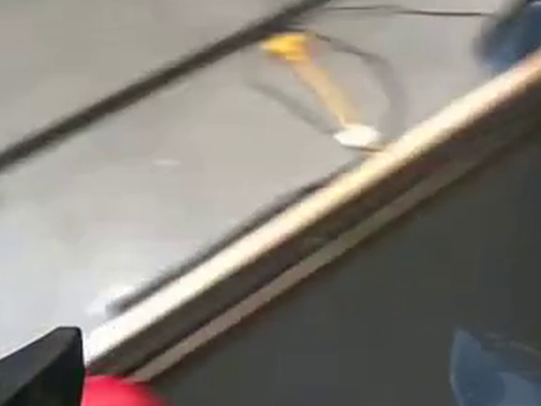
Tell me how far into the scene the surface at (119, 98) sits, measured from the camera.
1.78 meters
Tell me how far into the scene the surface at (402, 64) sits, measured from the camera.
1.84 meters
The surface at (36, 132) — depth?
1.71 meters
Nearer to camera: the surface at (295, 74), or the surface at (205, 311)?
The surface at (205, 311)
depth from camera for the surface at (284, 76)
1.81 meters
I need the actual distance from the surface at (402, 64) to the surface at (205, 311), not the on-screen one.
1.57 meters
